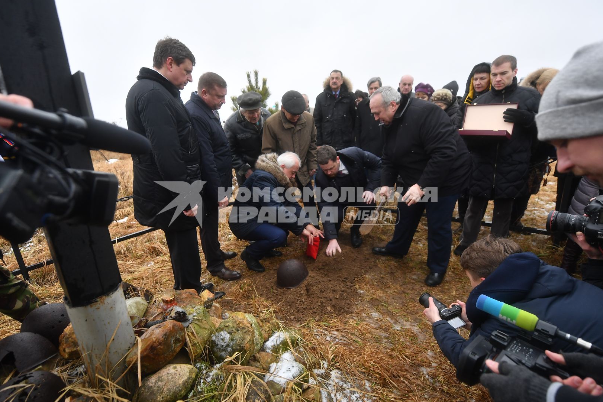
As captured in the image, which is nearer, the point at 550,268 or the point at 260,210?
the point at 550,268

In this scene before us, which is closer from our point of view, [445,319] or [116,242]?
[445,319]

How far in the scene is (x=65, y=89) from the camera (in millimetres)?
1260

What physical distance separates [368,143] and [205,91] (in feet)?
11.8

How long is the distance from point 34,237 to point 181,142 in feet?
13.6

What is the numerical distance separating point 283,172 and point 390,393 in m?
2.56

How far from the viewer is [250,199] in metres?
3.85

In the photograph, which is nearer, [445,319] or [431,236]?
[445,319]

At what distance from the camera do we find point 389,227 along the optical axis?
531 centimetres

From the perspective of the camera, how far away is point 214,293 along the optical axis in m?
3.30

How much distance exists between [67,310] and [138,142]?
900 millimetres

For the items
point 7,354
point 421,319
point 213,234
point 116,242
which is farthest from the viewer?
point 116,242

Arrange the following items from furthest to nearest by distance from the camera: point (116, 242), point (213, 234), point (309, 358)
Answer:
point (116, 242), point (213, 234), point (309, 358)

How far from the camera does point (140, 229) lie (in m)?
5.40

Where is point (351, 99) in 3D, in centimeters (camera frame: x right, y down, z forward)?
(98, -201, 607)

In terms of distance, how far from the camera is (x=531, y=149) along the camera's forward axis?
161 inches

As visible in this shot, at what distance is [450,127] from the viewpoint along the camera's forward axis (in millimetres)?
3343

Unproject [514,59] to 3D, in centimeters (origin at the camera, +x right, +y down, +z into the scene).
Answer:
(259, -172, 379)

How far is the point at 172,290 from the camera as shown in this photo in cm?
253

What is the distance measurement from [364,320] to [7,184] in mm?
2911

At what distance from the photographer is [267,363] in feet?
6.51

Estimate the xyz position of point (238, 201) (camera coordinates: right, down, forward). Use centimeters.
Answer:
(-81, 1, 387)

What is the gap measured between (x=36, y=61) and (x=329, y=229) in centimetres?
339
